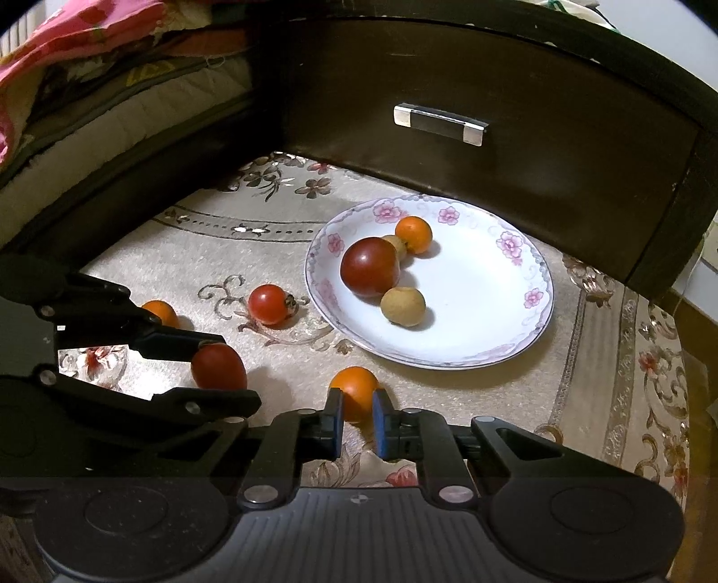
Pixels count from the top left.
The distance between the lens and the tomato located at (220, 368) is 15 centimetres.
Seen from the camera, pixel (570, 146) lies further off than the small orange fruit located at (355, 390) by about 7 centimetres.
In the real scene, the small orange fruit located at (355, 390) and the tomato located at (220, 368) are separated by 7 centimetres, point to point.
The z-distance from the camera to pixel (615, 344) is 21 centimetres.
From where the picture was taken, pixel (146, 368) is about 20 centimetres away.
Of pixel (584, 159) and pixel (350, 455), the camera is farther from pixel (584, 159).
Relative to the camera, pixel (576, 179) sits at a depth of 23 centimetres.
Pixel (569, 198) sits 24 centimetres from the camera.
